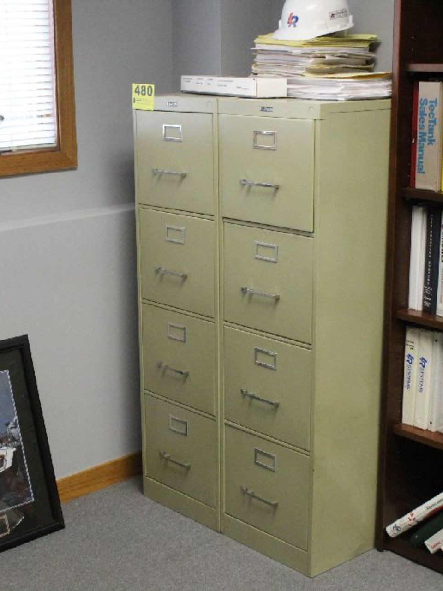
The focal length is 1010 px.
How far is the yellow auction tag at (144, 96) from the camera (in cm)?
284.6
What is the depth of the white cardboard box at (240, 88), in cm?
262.3
